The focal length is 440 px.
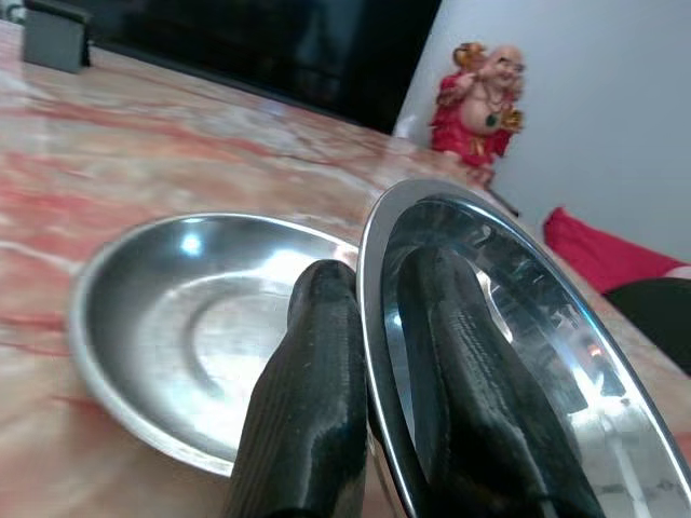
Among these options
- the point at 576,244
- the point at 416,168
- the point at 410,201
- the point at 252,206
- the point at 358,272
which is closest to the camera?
the point at 358,272

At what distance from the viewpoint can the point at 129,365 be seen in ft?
0.600

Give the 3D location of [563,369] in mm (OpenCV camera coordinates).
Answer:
(85, 45, 173)

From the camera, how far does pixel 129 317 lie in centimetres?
20.5

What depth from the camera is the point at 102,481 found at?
156mm

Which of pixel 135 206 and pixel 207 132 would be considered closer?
pixel 135 206

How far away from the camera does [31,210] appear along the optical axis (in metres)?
0.286

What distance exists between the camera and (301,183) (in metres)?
0.489

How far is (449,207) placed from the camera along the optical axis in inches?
5.75

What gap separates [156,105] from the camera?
0.575m

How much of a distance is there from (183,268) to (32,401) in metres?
0.099

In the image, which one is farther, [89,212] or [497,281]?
[89,212]

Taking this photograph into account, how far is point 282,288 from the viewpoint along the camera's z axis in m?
0.280

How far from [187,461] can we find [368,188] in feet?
1.475

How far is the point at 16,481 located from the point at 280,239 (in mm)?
183

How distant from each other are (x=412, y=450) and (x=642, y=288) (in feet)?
3.096

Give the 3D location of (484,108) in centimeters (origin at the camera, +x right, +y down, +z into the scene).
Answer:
(43.0, -47.0, 138.9)
